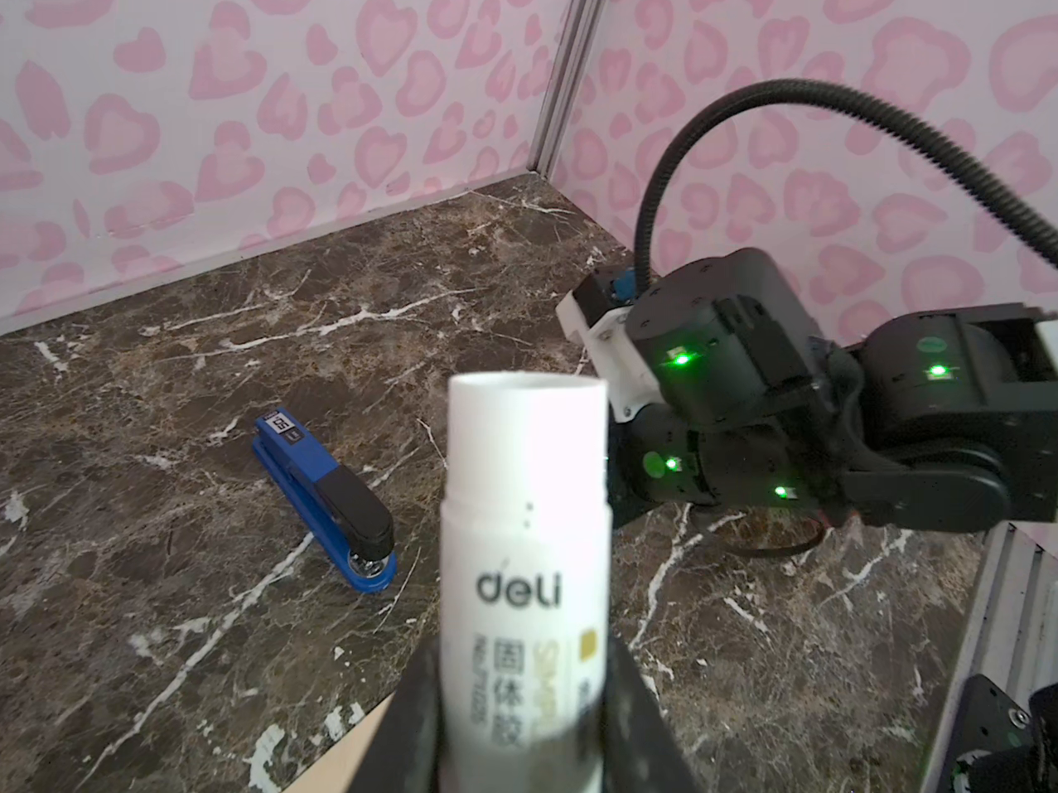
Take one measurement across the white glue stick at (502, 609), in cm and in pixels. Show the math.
Actual size ~ 2.3 cm
Edges: (441, 608), (608, 612)
Size in pixels = sqrt((608 - 441)**2 + (612 - 608)**2) = 167 px
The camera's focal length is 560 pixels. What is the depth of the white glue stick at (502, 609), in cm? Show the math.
Depth = focal length * actual size / size in pixels = 560 * 2.3 / 167 = 7.7 cm
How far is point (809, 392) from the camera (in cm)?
23.2
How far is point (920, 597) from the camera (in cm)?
52.1
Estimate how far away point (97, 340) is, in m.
0.47
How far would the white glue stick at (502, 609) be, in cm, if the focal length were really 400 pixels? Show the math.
Depth = focal length * actual size / size in pixels = 400 * 2.3 / 167 = 5.5 cm
